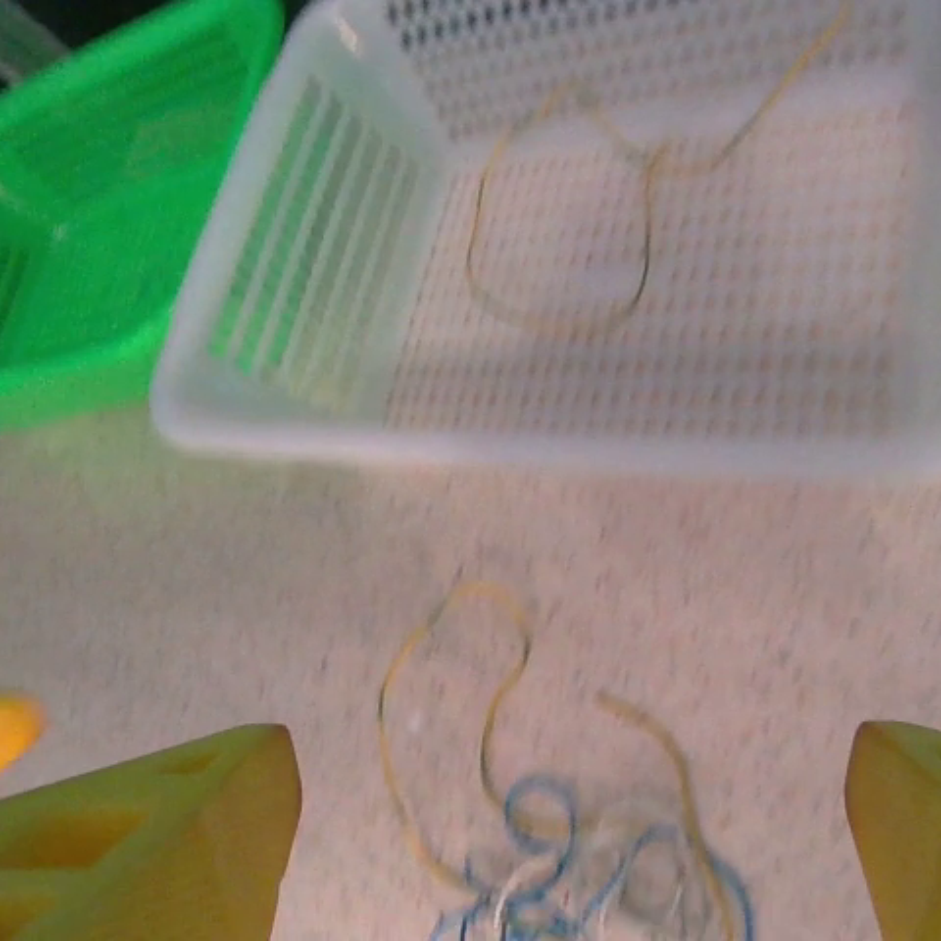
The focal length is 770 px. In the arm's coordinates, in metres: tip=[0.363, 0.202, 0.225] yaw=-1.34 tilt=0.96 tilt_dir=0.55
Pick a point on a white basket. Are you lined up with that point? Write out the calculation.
White basket: pixel (851, 314)
Spot straight below the gripper: (817, 803)
Gap right in the image ~ 0.042 m
Gap up in the image ~ 0.188 m
Image right, in the arm's axes = (cos(yaw), sin(yaw)) = (cos(-1.34), sin(-1.34)) = (0.229, -0.973)
Image up, in the arm's axes = (-sin(yaw), cos(yaw)) = (0.973, 0.229)
Move = gap right * image right + gap up * image up = 0.042 * (0.229, -0.973) + 0.188 * (0.973, 0.229) = (0.193, 0.002) m
Target = tip + move = (0.363, 0.202) + (0.193, 0.002) = (0.556, 0.204) m
Distance to move = sqrt(0.193**2 + 0.002**2) = 0.193 m
Lined up (within 0.02 m)? 0.193 >= 0.02, so no
